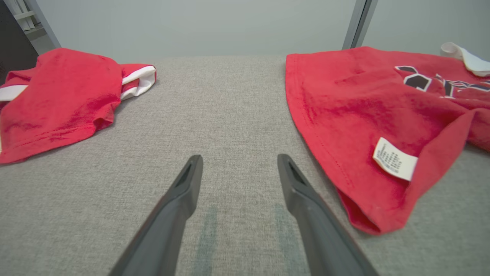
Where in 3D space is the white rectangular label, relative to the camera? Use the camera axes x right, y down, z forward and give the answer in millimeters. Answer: [115, 12, 142]
